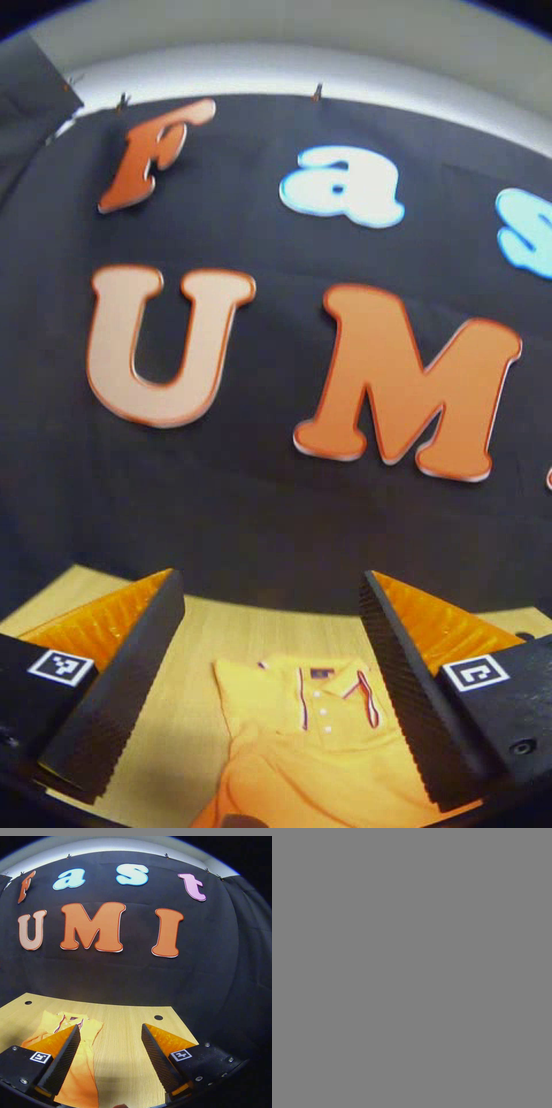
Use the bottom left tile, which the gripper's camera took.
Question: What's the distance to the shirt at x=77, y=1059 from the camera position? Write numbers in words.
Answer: twenty-seven centimetres

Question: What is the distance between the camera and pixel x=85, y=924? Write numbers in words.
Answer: fifty-seven centimetres

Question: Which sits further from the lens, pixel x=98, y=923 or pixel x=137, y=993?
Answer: pixel x=137, y=993

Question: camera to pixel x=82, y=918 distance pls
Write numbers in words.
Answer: fifty-five centimetres

